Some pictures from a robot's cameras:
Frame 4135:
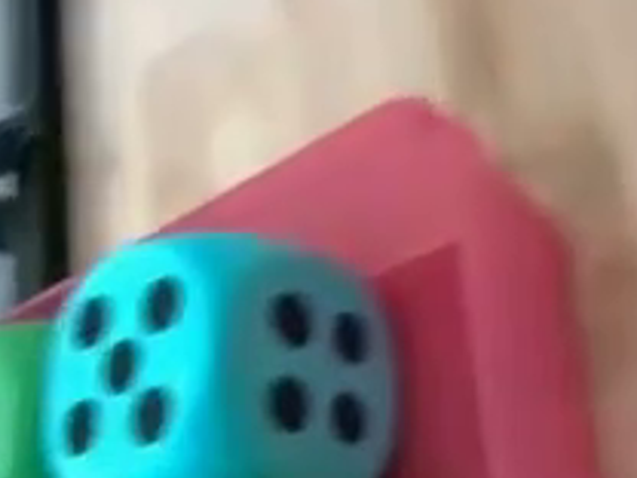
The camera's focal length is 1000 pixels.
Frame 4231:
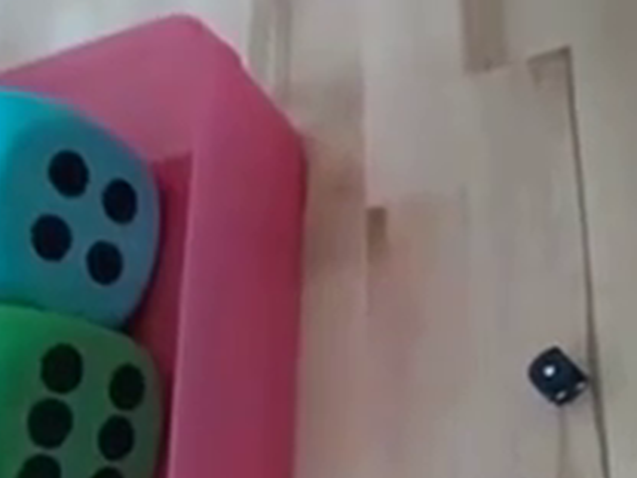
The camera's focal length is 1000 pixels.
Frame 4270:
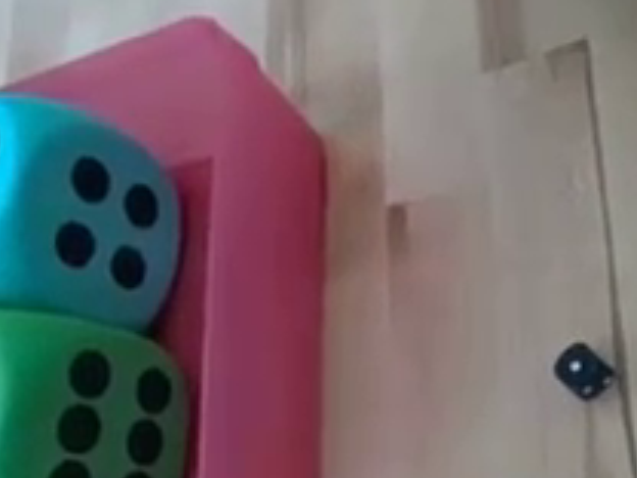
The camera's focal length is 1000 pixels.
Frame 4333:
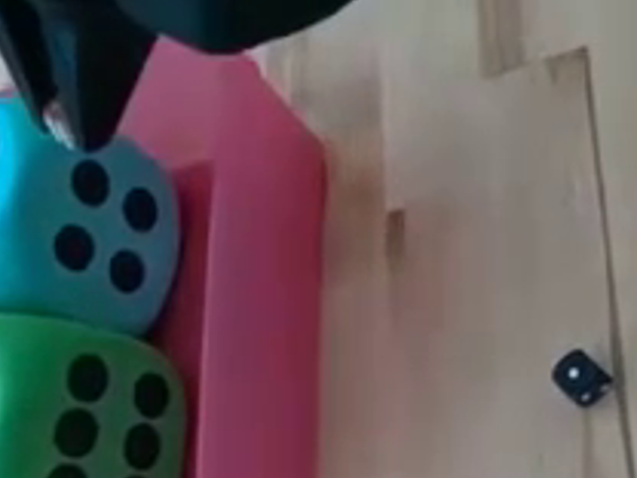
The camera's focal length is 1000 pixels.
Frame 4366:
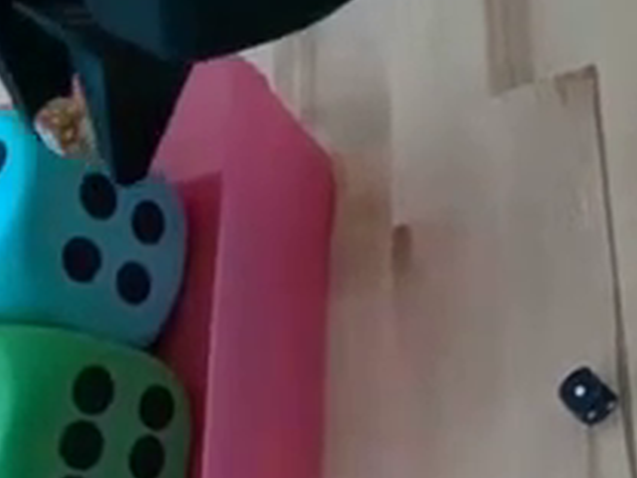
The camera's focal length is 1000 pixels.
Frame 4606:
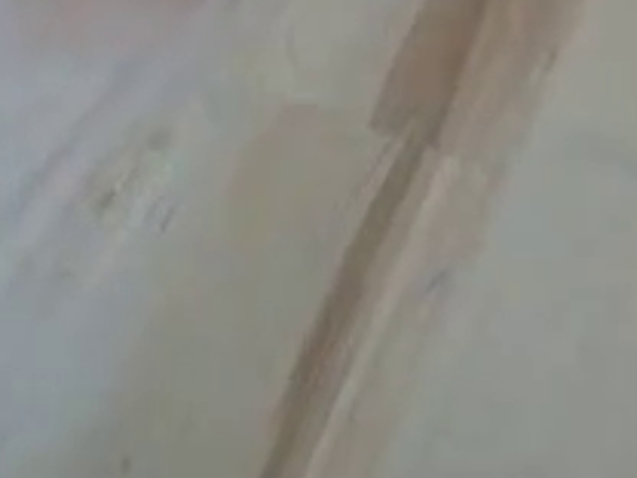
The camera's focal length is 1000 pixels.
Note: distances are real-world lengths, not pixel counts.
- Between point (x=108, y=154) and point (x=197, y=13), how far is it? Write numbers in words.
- twenty-seven millimetres
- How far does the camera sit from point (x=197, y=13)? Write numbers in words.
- one hundred seventy millimetres
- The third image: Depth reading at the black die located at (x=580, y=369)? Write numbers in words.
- three hundred one millimetres
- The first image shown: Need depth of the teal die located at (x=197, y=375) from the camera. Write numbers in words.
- two hundred eighty-seven millimetres
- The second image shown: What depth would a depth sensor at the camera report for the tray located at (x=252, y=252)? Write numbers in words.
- three hundred sixty-seven millimetres
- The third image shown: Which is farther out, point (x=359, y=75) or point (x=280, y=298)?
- point (x=359, y=75)
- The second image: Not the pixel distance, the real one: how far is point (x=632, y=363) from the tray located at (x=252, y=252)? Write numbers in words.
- one hundred forty millimetres
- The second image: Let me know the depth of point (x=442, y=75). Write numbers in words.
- three hundred ninety-one millimetres
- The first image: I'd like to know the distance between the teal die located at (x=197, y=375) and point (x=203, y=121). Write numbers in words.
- one hundred ninety-five millimetres
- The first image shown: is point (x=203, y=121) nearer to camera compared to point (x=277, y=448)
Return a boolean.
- false
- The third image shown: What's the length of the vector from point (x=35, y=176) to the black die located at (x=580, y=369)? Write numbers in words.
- two hundred six millimetres
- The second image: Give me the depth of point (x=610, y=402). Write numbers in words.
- three hundred three millimetres
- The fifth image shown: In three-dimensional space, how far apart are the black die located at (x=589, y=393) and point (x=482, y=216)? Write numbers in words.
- eighty-nine millimetres
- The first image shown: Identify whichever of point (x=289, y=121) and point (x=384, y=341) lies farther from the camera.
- point (x=289, y=121)
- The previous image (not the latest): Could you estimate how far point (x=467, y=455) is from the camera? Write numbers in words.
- three hundred thirty-one millimetres
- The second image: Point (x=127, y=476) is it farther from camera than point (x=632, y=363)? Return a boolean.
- true
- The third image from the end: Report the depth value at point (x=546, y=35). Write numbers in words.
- three hundred seventy-two millimetres
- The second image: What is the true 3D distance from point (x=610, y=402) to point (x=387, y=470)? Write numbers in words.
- eighty-four millimetres
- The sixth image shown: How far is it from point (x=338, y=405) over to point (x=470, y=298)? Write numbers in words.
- twenty-three millimetres
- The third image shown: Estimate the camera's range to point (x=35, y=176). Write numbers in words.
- three hundred eighty-seven millimetres
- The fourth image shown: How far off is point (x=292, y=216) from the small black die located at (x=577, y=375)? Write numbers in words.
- one hundred thirty-one millimetres
